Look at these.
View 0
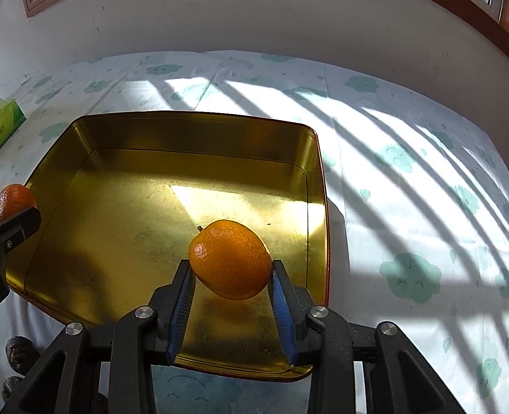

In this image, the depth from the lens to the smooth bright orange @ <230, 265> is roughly 10.2 cm.
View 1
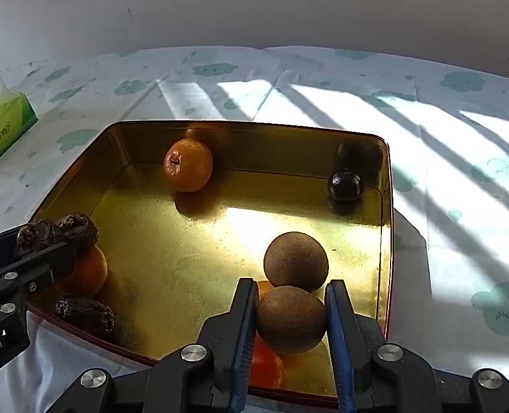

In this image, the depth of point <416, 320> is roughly 17.4 cm.
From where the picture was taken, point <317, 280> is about 12.4 cm away.
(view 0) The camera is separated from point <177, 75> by 32.7 cm.
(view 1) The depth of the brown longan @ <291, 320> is 10.2 cm.
